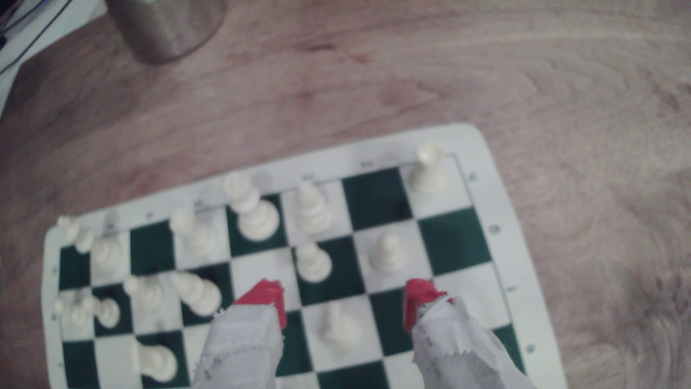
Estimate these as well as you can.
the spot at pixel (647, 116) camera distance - 294 mm.
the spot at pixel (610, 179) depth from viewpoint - 268 mm.
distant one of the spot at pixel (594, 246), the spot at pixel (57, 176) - The spot at pixel (57, 176).
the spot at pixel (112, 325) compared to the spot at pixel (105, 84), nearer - The spot at pixel (112, 325).
